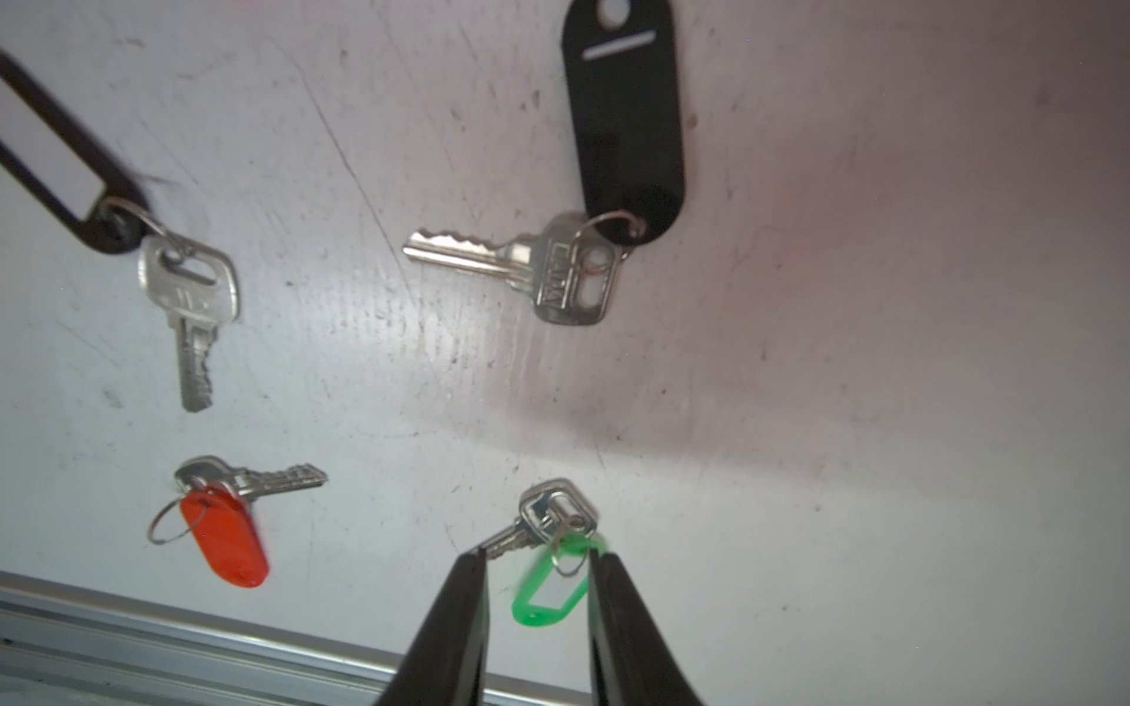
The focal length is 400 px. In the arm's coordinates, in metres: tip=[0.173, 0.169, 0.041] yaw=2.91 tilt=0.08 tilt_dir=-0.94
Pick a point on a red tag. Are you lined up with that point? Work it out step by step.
Red tag: at (225, 535)
Spot straight below the gripper: (555, 474)
Gap right in the picture ≈ -0.122 m
Gap up in the picture ≈ -0.034 m
Picture right, in the arm's axes = (cos(yaw), sin(yaw)) = (cos(2.91), sin(2.91)) = (-0.973, 0.230)
Picture up, in the arm's axes = (-sin(yaw), cos(yaw)) = (-0.230, -0.973)
Move = gap right × picture right + gap up × picture up = -0.122 × (-0.973, 0.230) + (-0.034) × (-0.230, -0.973) = (0.127, 0.005) m
Target = tip + move = (0.173, 0.169) + (0.127, 0.005) = (0.300, 0.174) m
Length of the move = √(0.127² + 0.005²) = 0.127 m
Lined up (within 0.02 m)? 0.127 ≥ 0.02, so no
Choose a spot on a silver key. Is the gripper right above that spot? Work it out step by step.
Silver key: at (559, 266)
Spot straight below the gripper: (555, 474)
Gap right in the picture ≈ 0.001 m
Gap up in the picture ≈ 0.063 m
Picture right, in the arm's axes = (cos(yaw), sin(yaw)) = (cos(2.91), sin(2.91)) = (-0.973, 0.230)
Picture up, in the arm's axes = (-sin(yaw), cos(yaw)) = (-0.230, -0.973)
Move = gap right × picture right + gap up × picture up = 0.001 × (-0.973, 0.230) + 0.063 × (-0.230, -0.973) = (-0.015, -0.061) m
Target = tip + move = (0.173, 0.169) + (-0.015, -0.061) = (0.158, 0.108) m
Length of the move = √((-0.015)² + (-0.061)²) = 0.063 m
Lined up (within 0.02 m)? 0.063 ≥ 0.02, so no
